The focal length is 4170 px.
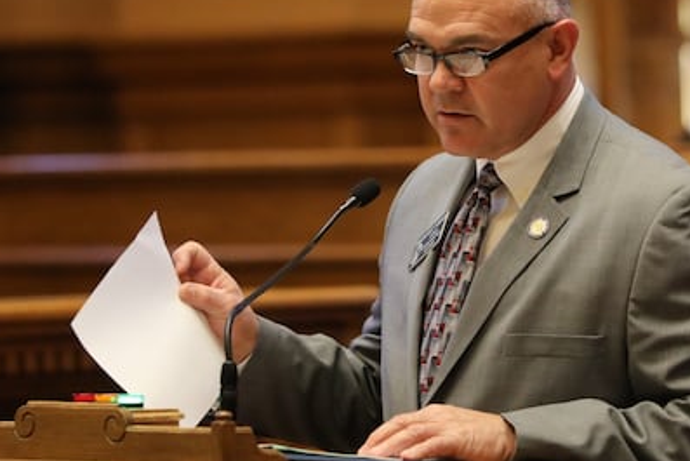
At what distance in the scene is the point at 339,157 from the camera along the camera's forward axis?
13.5 metres

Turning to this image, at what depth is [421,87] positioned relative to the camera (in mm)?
6087

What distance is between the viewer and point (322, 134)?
625 inches

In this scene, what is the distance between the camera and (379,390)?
22.0 feet

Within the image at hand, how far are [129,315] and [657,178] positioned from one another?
79cm

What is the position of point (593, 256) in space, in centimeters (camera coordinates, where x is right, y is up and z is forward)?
(35, -4, 589)

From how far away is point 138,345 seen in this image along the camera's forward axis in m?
6.01

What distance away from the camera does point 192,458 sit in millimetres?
5108

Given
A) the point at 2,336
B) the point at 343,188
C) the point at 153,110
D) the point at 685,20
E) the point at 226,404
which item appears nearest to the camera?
the point at 226,404

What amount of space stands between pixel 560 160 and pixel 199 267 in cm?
56

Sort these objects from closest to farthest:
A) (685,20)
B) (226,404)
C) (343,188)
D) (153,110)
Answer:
1. (226,404)
2. (343,188)
3. (153,110)
4. (685,20)

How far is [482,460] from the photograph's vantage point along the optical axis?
17.7 ft

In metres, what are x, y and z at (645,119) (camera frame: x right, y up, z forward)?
(1.57, 0.58, 21.72)

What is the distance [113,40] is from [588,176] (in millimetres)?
10144

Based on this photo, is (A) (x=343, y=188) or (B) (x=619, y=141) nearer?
(B) (x=619, y=141)

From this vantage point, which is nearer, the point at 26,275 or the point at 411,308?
the point at 411,308

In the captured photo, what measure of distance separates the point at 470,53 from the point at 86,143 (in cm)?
1078

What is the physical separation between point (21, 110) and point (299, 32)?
148 centimetres

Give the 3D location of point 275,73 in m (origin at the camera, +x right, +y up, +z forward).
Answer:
(-0.27, 0.60, 15.91)

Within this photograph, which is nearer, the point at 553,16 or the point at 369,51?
the point at 553,16

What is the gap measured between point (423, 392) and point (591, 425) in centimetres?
66

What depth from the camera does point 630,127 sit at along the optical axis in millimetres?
6317

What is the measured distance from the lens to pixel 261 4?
1587 cm
